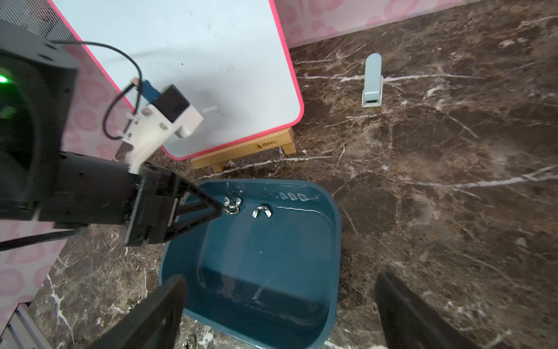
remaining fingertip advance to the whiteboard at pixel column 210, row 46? roughly 23.8 centimeters
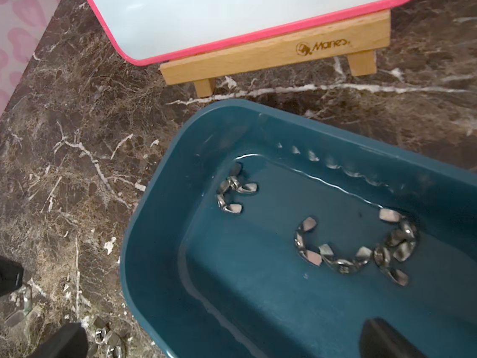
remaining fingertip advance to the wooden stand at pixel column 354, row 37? roughly 15.2 centimeters
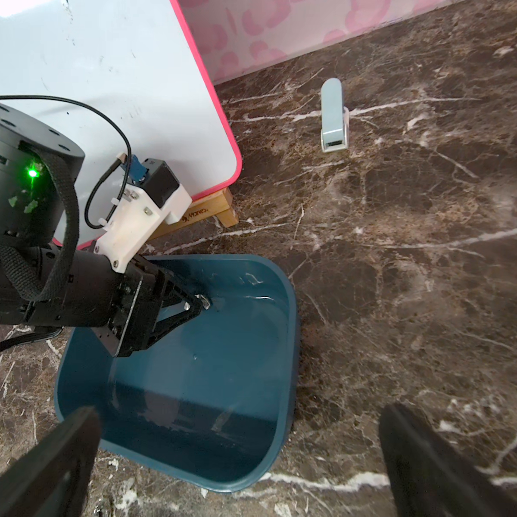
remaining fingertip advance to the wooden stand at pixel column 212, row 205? roughly 24.4 centimeters
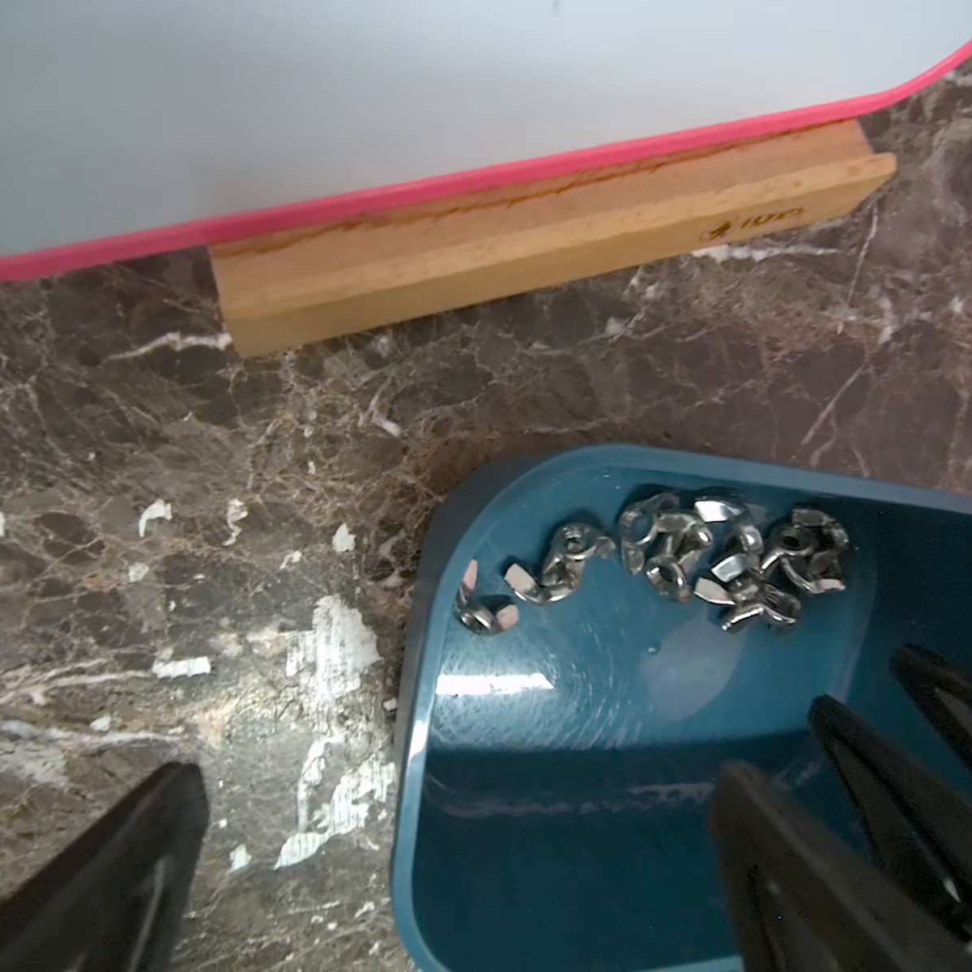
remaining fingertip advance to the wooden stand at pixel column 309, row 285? roughly 6.4 centimeters
